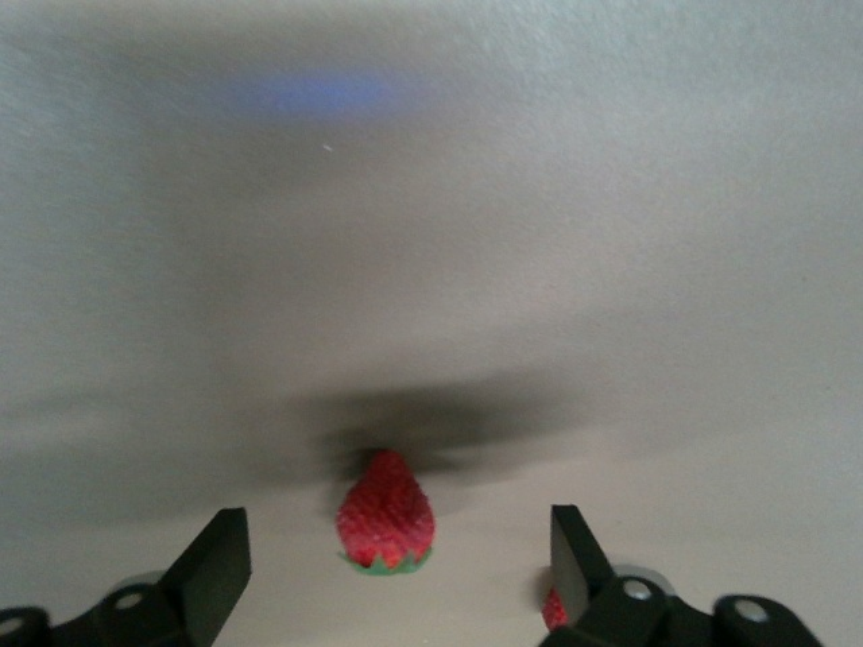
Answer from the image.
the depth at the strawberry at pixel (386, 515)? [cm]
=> 16.0 centimeters
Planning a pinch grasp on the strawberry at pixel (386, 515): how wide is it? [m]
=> 0.032 meters
